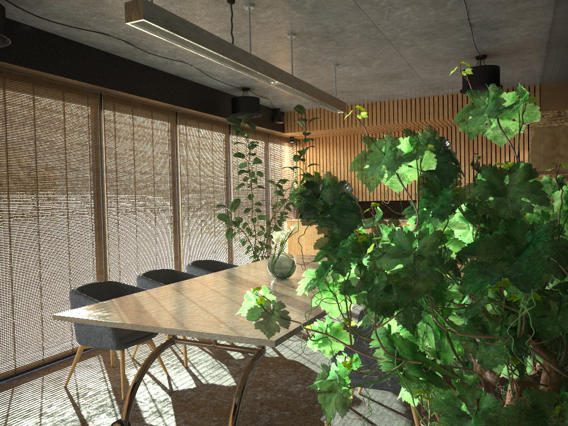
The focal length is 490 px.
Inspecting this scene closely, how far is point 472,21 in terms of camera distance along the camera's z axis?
502 cm

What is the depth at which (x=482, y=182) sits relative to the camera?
0.75 metres

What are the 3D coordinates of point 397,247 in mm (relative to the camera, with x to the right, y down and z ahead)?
(159, 48, 689)

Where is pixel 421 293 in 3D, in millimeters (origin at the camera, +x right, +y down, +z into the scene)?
(187, 109, 672)

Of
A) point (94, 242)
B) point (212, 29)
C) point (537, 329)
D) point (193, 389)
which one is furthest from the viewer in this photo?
point (94, 242)

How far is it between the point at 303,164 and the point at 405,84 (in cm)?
381

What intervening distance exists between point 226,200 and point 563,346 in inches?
304

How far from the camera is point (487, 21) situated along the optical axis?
5034mm

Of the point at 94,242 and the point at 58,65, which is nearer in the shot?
the point at 58,65

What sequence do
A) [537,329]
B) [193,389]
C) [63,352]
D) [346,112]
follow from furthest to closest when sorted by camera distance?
[346,112]
[63,352]
[193,389]
[537,329]

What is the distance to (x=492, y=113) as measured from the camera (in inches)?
32.7

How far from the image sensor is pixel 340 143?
10.8 m

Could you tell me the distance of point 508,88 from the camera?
8.25 metres

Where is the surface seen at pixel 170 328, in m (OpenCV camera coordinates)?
(-0.72, 0.73, 3.12)

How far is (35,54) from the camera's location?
16.1ft

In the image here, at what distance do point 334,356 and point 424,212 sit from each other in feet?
8.50

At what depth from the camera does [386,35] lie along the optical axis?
17.6ft

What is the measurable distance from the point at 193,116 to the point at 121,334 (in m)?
4.09

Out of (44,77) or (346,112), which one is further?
(346,112)

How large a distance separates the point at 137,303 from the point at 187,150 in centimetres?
398

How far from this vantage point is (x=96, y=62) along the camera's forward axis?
560 cm

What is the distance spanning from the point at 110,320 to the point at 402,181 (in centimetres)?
298

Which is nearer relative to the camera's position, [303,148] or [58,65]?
[58,65]
